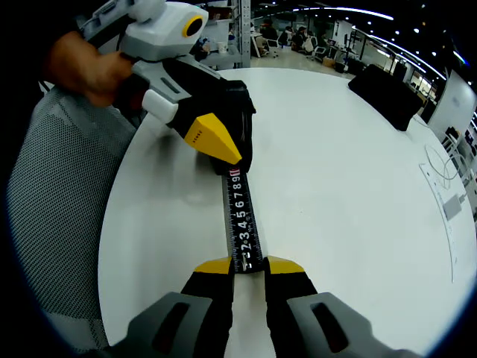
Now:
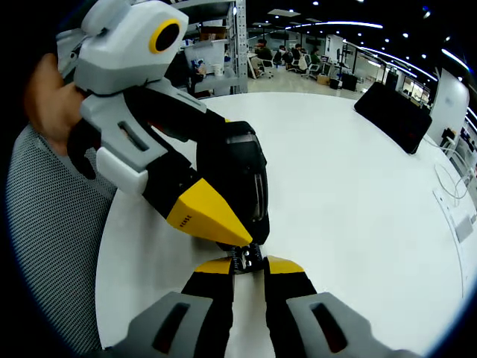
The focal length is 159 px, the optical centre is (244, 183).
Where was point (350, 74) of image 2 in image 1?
[357, 60]
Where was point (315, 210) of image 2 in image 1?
[296, 152]
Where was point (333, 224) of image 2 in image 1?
[311, 164]
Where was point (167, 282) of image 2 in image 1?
[172, 201]
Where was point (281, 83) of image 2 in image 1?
[286, 63]
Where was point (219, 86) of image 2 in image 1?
[222, 63]
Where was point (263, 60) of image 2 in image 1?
[268, 40]
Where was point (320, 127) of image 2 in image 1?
[309, 97]
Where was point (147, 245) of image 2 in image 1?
[159, 176]
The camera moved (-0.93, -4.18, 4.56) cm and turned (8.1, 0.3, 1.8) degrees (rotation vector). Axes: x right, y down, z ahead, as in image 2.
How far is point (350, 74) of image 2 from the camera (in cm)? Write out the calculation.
In image 1: (357, 60)
Lens distortion: too large to triangulate
Estimated depth ~ 298.0 cm
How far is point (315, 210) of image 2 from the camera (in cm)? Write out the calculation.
In image 1: (296, 152)
Lens distortion: too large to triangulate
Estimated depth ~ 15.0 cm
